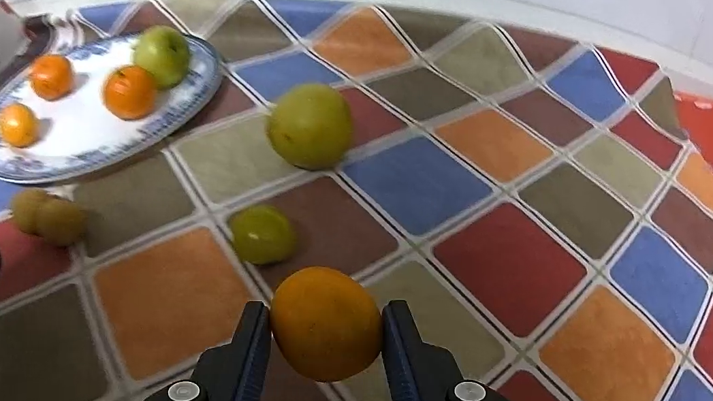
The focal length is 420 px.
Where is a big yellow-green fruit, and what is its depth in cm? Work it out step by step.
Position in the image: (310, 126)
Opposite edges: (286, 161), (337, 92)
Apparent span = sqrt((337 - 286)^2 + (161 - 92)^2) = 86 px
Actual span: about 4.8 cm
Distance from the camera = focal length * actual span / apparent span = 420 * 4.8 / 86 = 23.4 cm
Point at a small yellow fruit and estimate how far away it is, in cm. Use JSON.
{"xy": [60, 220], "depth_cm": 19.1}
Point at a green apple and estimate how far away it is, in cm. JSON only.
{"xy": [162, 52], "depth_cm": 28.7}
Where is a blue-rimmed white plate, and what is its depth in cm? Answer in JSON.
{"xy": [82, 138], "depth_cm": 26.6}
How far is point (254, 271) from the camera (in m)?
0.20
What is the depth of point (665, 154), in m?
0.28
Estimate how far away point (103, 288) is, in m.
0.18
